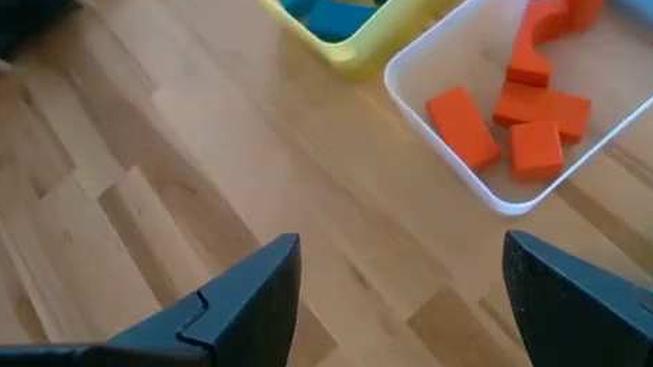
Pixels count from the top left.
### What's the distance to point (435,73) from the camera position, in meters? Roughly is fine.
0.34 m

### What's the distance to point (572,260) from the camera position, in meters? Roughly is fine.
0.08 m

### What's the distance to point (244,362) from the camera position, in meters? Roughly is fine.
0.07 m

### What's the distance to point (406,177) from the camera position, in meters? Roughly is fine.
0.34 m

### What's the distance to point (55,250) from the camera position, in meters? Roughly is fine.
0.40 m

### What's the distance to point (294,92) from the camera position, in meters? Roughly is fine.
0.39 m

